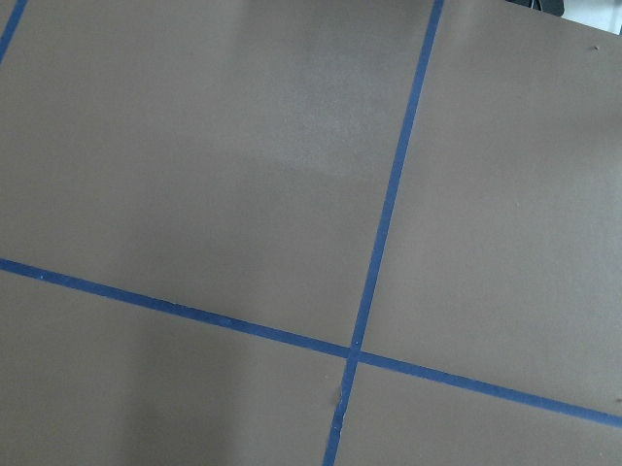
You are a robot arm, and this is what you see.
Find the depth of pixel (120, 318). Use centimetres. Roughly 39.9 cm from the viewpoint.
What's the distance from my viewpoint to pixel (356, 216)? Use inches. Close to 17.1 in.
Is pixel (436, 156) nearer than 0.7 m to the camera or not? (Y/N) Y.
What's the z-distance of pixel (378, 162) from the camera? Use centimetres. I'd say 44.4 cm.
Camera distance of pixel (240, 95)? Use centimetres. 44.3 cm from the camera.
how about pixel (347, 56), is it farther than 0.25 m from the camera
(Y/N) Y.
